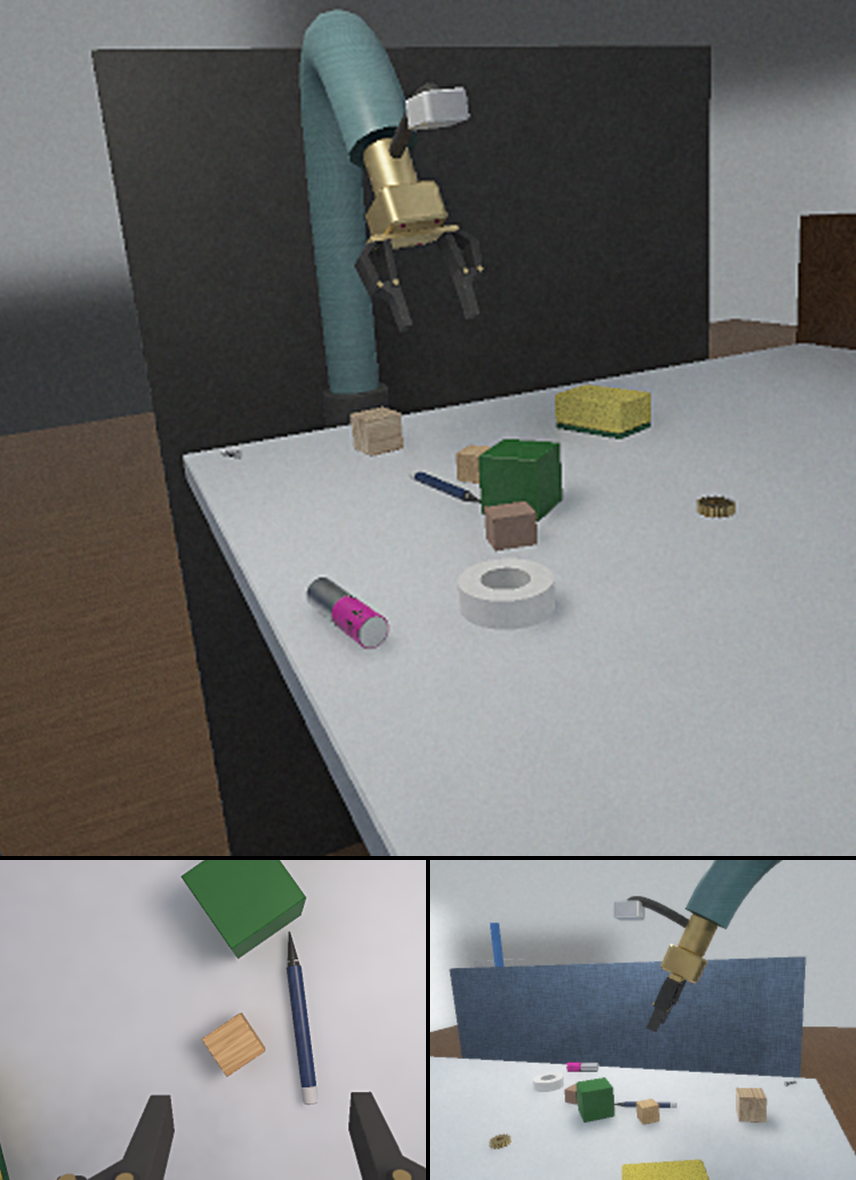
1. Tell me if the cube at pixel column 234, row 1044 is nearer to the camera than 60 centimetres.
Yes
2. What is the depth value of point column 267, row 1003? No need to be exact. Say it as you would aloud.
Thirty-one centimetres
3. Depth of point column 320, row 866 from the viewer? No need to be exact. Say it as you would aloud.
Thirty centimetres
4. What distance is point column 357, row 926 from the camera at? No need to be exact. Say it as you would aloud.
Thirty centimetres
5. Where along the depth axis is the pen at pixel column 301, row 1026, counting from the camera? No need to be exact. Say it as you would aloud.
Twenty-nine centimetres
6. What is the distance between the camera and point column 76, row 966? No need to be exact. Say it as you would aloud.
Thirty-two centimetres
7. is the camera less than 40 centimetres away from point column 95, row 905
Yes
